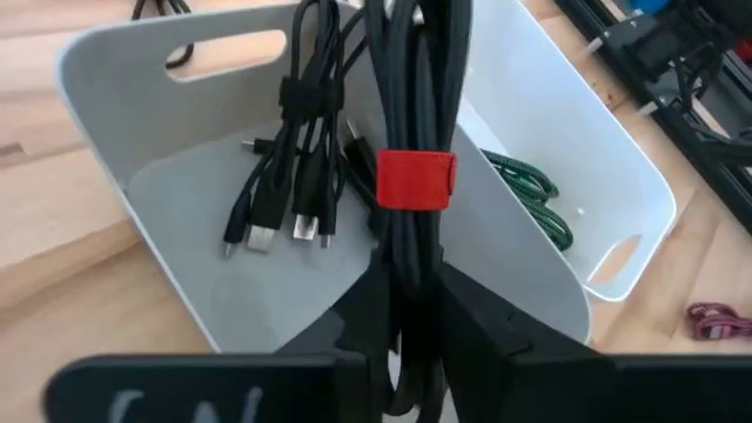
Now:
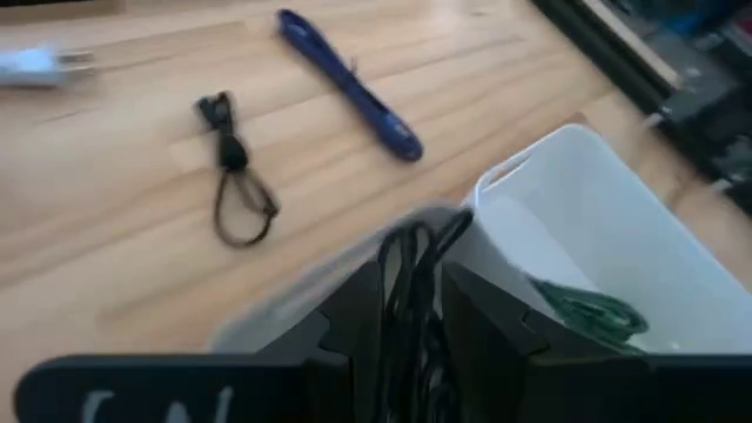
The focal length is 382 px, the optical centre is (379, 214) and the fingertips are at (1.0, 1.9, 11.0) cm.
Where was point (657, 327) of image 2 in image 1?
[565, 194]
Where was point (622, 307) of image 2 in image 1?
[535, 173]
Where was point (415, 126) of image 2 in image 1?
out of view
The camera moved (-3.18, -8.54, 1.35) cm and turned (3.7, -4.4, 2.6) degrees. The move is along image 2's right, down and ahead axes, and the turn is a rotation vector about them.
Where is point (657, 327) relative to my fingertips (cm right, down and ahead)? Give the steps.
Same point in image 1: (565, 194)
Lens distortion: small
With the camera's turn undone = (565, 194) rotated by (-3.7, 4.4, -2.6) degrees = (602, 209)
Parallax in y = 209 - 327 = -118 px
Pixels from centre = 209 - 214 = -5 px
Depth = (focal length * move down - pixels from centre * move ahead) / parallax = (382 * (-8.54) - (-5) * 1.35) / (-118) = (-3262.28 - (-6.75)) / (-118) = -3255.53 / (-118) = 27.6 cm
Right of the camera: about 20.4 cm
Down from the camera: about 8.2 cm
From the fingertips = (right, down, depth) - fingertips = (20.4, 8.2, 27.6) - (1.0, 1.9, 11.0) = (19.4, 6.3, 16.6) cm
Between the fingers? no
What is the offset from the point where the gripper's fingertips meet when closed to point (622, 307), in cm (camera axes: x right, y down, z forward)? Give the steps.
Same point in image 1: (535, 173)
Lens distortion: small
With the camera's turn undone = (535, 173) rotated by (-3.7, 4.4, -2.6) degrees = (568, 189)
Parallax in y = 189 - 307 = -118 px
Pixels from centre = 189 - 214 = -25 px
Depth = (focal length * move down - pixels from centre * move ahead) / parallax = (382 * (-8.54) - (-25) * 1.35) / (-118) = (-3262.28 - (-33.75)) / (-118) = -3228.53 / (-118) = 27.4 cm
Right of the camera: about 17.7 cm
Down from the camera: about 6.7 cm
From the fingertips = (right, down, depth) - fingertips = (17.7, 6.7, 27.4) - (1.0, 1.9, 11.0) = (16.7, 4.8, 16.4) cm
Between the fingers? no
